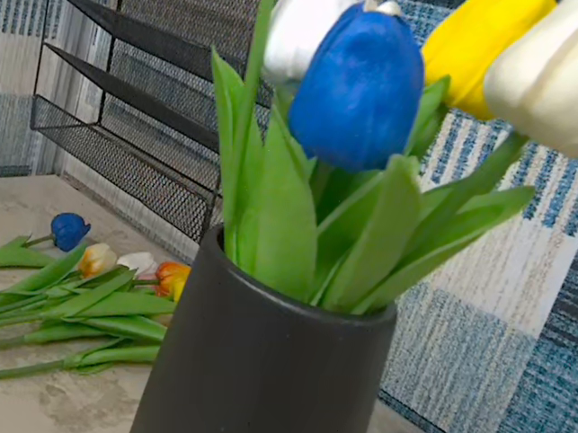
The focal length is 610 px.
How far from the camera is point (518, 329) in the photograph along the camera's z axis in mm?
624

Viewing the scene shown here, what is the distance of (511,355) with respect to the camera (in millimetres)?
629

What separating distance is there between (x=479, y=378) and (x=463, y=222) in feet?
1.488

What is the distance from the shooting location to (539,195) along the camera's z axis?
60.6cm

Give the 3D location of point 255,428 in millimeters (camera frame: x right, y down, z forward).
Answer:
(-14, 66, 224)

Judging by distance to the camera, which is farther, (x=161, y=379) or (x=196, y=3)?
(x=196, y=3)

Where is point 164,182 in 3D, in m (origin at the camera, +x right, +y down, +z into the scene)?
(-0.162, -0.040, 0.792)

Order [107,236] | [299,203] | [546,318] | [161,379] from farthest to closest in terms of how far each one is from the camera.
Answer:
1. [107,236]
2. [546,318]
3. [161,379]
4. [299,203]

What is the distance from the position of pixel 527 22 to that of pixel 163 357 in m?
0.164

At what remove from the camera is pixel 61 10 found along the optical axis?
0.825 m

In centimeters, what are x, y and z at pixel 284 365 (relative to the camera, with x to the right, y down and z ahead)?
(-0.5, 4.5, 21.9)

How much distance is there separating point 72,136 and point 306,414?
71.9 cm

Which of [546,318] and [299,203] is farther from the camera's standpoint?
[546,318]

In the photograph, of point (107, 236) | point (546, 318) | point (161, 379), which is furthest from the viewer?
point (107, 236)

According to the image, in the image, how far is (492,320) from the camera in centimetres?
63.4

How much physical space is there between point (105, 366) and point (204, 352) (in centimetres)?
31.3

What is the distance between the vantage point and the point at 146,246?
2.459 ft

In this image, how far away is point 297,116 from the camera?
0.195 metres

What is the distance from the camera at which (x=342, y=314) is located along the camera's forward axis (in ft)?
0.729

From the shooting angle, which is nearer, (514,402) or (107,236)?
(514,402)

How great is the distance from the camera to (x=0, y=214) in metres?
0.678

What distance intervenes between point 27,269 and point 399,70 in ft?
1.674

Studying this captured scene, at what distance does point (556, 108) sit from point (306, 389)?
0.108m
